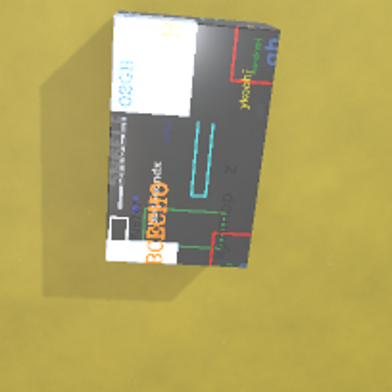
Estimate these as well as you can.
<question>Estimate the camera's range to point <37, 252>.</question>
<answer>That's 39.5 cm.</answer>
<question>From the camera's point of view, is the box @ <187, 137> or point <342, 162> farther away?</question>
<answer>It's point <342, 162>.</answer>
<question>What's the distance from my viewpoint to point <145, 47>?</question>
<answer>Estimated at 30.6 cm.</answer>
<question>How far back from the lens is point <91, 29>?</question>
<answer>Roughly 34.5 cm.</answer>
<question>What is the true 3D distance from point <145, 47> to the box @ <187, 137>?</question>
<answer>5.4 cm or so.</answer>
